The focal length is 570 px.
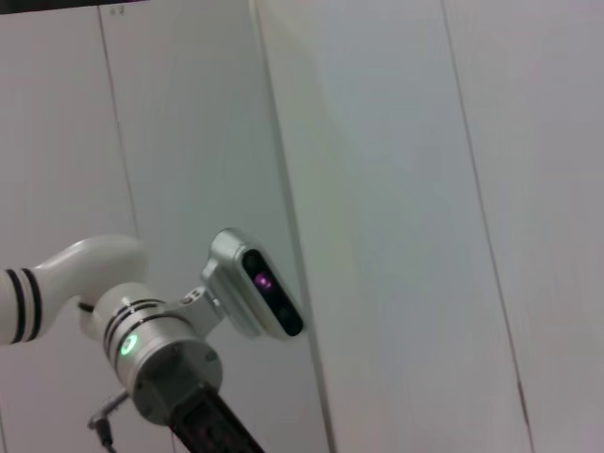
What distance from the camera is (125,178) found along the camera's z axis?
54.95 inches

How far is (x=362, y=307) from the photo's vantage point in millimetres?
1016

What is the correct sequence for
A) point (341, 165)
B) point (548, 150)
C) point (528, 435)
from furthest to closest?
point (341, 165), point (528, 435), point (548, 150)

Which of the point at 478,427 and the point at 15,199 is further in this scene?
the point at 15,199

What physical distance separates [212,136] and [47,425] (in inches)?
30.66

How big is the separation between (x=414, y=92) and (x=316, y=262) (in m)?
0.617

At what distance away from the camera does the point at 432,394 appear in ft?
2.659

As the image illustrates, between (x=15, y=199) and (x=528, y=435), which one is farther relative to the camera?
(x=15, y=199)

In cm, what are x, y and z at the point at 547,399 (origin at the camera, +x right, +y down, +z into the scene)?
(24.1, 17.2, 58.1)

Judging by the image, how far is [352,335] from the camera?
1.108 m

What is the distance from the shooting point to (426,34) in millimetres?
671

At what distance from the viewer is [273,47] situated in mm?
1367

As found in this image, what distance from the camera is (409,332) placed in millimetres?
847

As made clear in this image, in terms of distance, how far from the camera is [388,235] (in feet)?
2.809

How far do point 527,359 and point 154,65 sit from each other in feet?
3.832

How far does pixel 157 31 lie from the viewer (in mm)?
1445

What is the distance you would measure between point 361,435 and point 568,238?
30.11 inches

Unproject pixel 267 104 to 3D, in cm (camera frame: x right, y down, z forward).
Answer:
(-10.4, -32.0, 146.6)

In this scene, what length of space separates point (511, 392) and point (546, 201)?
23.0 centimetres

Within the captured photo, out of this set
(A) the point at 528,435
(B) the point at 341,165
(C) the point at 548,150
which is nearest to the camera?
(C) the point at 548,150

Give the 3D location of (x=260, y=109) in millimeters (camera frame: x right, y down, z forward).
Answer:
(-121, -305, 1462)

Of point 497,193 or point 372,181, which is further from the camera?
point 372,181

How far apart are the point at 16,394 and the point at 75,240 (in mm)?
371
